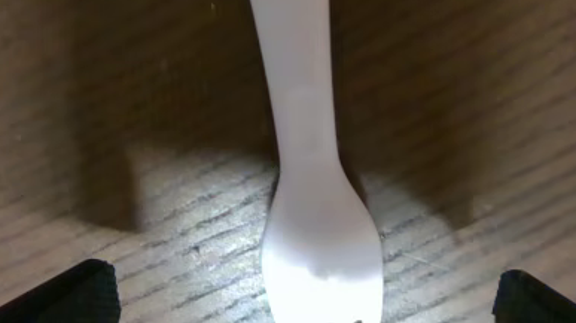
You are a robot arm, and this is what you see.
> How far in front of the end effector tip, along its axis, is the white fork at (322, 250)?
17 mm.
